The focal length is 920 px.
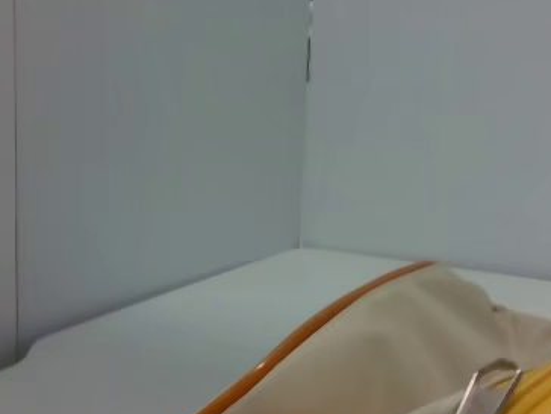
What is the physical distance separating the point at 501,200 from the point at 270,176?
0.692 feet

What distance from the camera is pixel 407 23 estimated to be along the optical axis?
2.877 ft

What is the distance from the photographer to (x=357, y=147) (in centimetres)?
91.8

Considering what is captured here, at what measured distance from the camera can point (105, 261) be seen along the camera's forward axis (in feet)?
2.20

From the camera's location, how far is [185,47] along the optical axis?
0.73 m

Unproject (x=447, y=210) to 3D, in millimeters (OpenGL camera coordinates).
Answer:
(160, -3, -882)

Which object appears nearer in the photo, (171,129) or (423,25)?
(171,129)

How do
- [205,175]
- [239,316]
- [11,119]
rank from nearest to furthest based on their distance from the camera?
1. [11,119]
2. [239,316]
3. [205,175]

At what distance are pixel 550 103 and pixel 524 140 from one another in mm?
38

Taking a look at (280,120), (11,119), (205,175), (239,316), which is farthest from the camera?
(280,120)

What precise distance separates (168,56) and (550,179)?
14.01 inches

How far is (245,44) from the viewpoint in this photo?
815 mm

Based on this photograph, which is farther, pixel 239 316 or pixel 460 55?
pixel 460 55

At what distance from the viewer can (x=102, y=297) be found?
2.201ft

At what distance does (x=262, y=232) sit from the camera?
0.89m

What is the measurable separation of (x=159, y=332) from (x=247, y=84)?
0.28 meters

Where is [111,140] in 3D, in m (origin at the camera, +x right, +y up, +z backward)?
(-0.119, 0.048, -0.659)

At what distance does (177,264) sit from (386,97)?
27.9cm

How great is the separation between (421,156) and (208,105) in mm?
229

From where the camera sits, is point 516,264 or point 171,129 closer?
point 171,129

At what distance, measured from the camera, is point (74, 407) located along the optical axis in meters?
0.50

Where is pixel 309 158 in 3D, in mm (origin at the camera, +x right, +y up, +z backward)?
(35, 50, -945)

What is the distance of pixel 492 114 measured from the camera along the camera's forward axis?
0.85 meters
